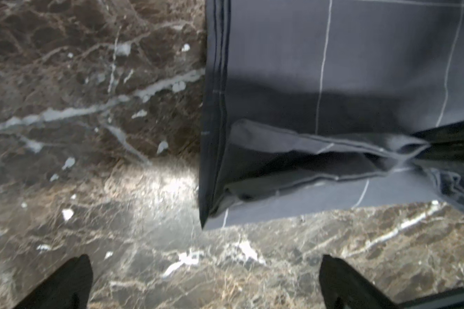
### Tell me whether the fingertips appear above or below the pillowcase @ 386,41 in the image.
below

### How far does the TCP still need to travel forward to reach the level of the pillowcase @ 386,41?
9.2 cm

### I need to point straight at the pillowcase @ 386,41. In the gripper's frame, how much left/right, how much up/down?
right: 10.9 cm, up: 7.2 cm

